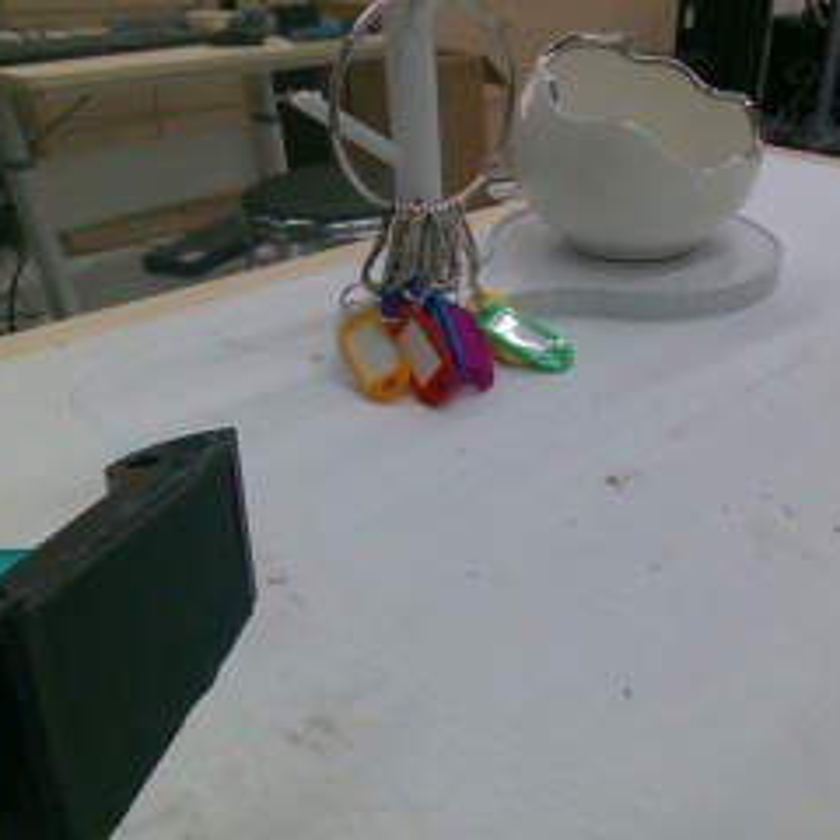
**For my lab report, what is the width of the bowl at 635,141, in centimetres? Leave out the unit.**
12.4

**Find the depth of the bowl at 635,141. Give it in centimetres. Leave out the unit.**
35.7

